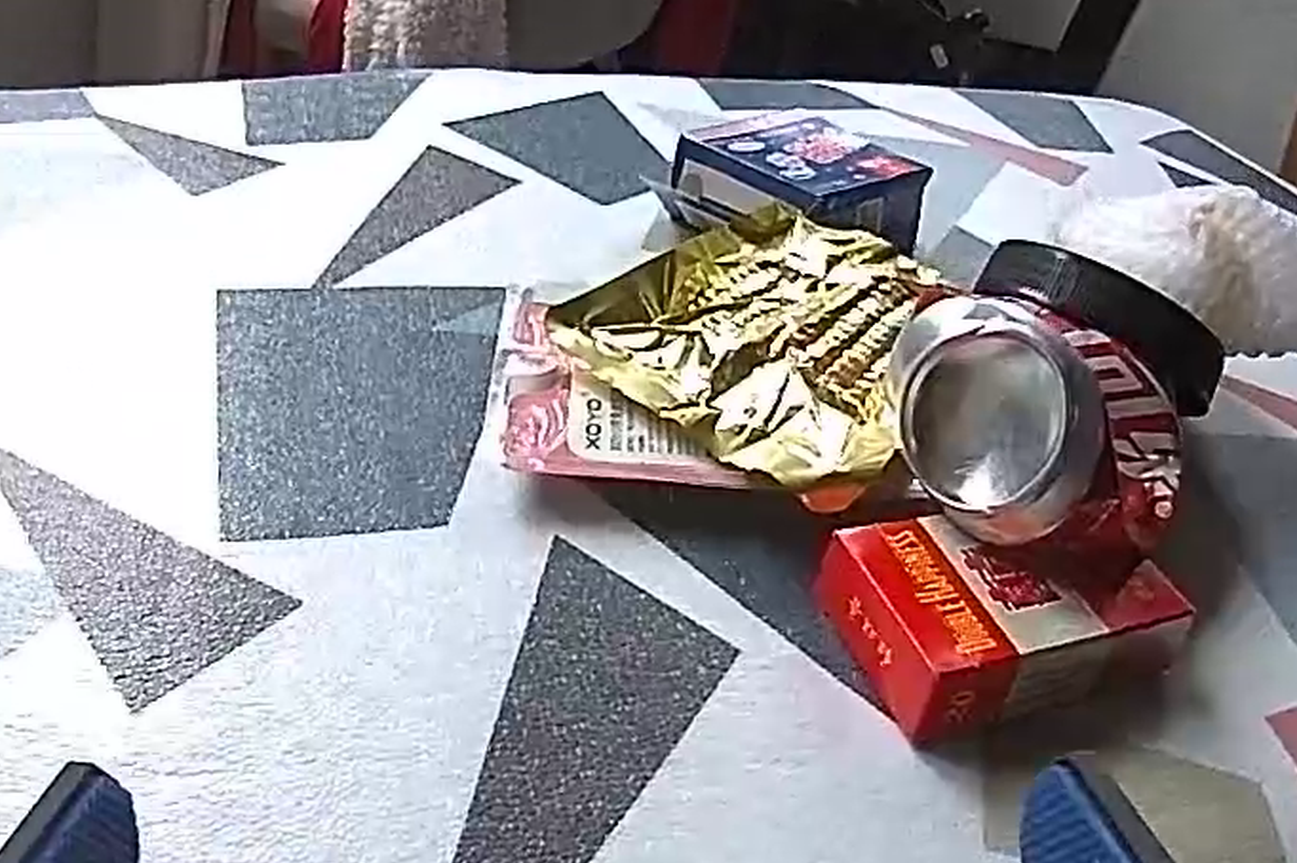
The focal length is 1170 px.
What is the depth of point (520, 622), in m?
0.297
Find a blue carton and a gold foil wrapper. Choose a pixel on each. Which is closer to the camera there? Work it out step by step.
Blue carton: pixel (773, 156), depth: about 47.8 cm
Gold foil wrapper: pixel (752, 337), depth: about 35.8 cm
Compare the depths: 35.8 < 47.8
Closer: gold foil wrapper
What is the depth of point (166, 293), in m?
0.424
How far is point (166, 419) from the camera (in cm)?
35.6
